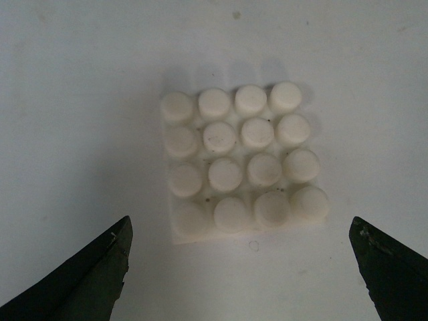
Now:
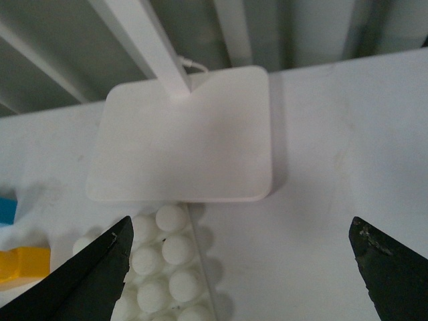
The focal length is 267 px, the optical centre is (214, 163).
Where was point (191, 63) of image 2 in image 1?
out of view
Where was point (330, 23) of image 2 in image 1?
out of view
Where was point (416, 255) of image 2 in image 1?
on the gripper
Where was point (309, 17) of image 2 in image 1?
out of view
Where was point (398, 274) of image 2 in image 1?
on the gripper
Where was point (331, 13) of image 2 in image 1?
out of view
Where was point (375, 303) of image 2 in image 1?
on the gripper
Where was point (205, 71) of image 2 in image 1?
out of view
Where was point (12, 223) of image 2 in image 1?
out of view
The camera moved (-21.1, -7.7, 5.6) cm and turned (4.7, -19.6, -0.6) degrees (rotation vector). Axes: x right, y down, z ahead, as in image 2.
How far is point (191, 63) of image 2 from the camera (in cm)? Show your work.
In image 1: out of view, so can't triangulate
Depth ≈ 30.0 cm
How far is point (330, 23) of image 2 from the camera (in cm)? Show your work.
In image 1: out of view, so can't triangulate
Depth ≈ 29.9 cm
